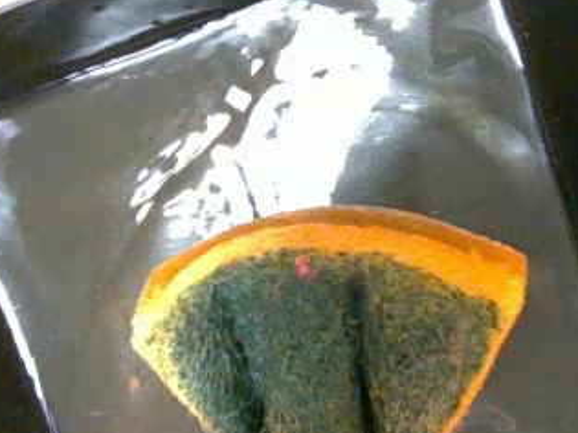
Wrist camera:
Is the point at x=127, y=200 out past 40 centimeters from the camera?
No.
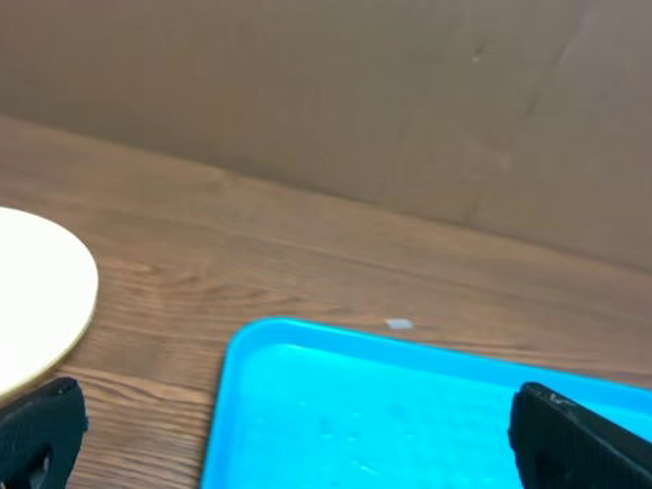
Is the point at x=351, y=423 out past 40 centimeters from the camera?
No.
